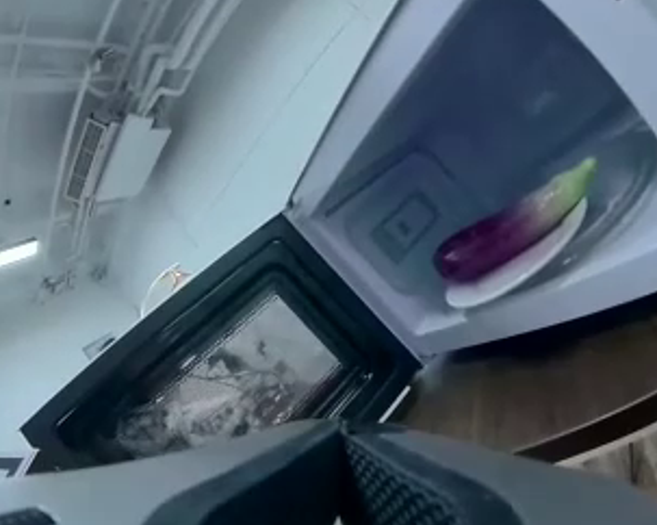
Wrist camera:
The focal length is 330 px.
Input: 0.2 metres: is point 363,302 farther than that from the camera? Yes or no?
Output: yes
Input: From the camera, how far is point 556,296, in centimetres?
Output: 20.6 centimetres
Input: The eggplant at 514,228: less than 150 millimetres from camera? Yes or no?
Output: no
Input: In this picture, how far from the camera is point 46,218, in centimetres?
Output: 281.9 centimetres
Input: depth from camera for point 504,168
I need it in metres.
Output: 0.432 metres
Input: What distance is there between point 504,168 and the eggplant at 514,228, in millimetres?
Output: 242 millimetres
